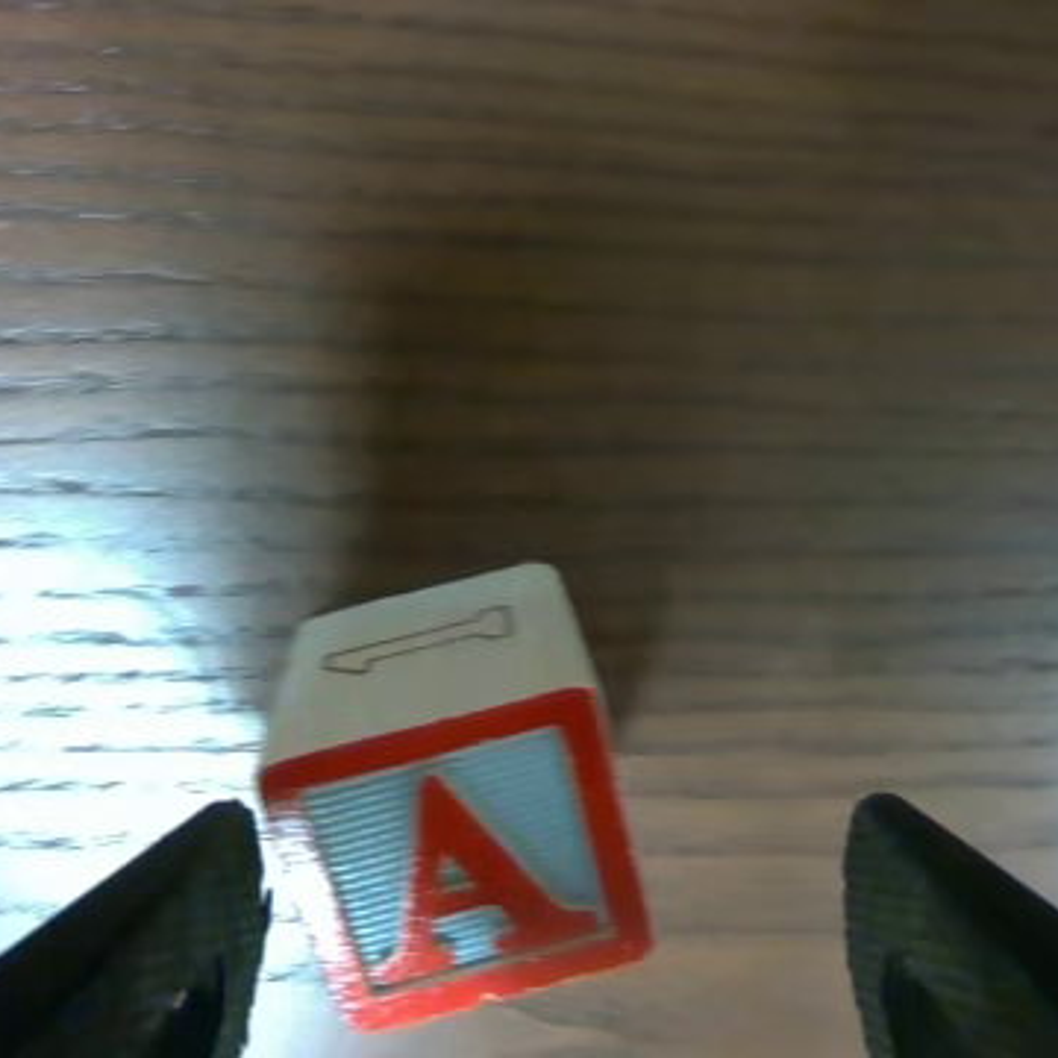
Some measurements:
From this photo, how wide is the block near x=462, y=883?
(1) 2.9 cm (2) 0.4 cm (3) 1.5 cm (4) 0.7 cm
1
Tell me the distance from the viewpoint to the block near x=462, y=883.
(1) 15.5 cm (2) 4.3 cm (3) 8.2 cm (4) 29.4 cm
3
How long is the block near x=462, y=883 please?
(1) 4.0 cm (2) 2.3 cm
1
